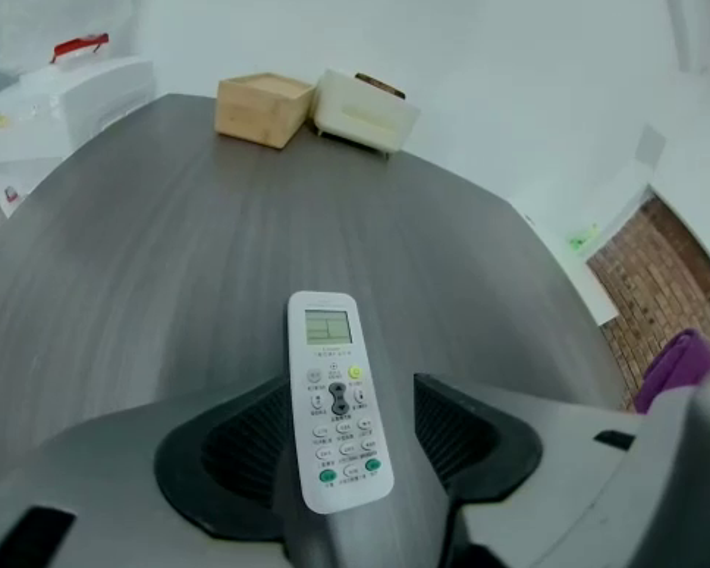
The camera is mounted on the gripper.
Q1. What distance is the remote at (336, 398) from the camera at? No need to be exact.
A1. around 12 cm

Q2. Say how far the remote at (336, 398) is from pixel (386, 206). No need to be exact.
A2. around 27 cm

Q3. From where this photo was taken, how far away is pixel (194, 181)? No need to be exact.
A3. around 20 cm

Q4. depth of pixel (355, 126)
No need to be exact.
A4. around 39 cm

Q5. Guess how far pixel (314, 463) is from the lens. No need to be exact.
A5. around 9 cm

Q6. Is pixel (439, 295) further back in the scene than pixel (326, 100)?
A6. no

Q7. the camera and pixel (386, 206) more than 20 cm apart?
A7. yes

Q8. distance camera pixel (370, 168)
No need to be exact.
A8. around 39 cm

